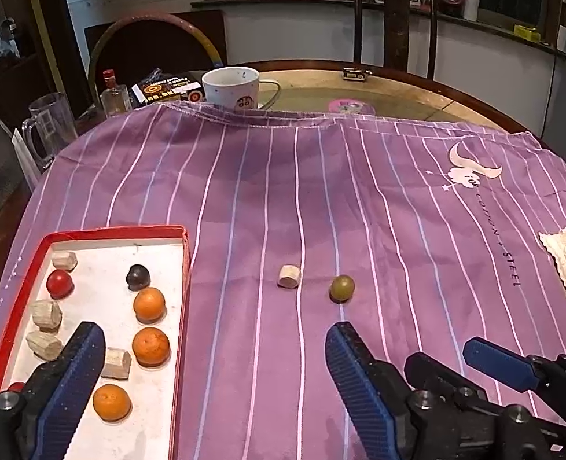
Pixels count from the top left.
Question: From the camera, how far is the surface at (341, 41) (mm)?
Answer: 1498 mm

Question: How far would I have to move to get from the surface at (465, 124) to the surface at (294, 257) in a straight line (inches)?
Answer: 21.2 in

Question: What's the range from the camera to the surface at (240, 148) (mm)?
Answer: 582 mm

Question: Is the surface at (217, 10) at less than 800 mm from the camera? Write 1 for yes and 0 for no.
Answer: 0

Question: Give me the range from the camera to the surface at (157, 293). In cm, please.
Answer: 34.0 cm

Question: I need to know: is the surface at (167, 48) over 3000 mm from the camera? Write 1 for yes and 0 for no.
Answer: 0

